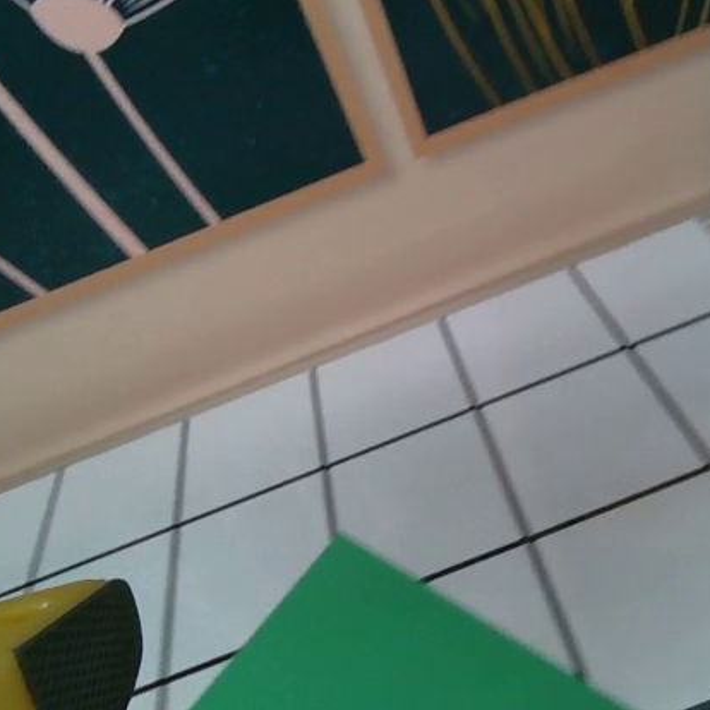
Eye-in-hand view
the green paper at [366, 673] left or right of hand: left
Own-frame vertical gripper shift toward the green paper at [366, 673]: down
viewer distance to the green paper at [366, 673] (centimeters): 31.5
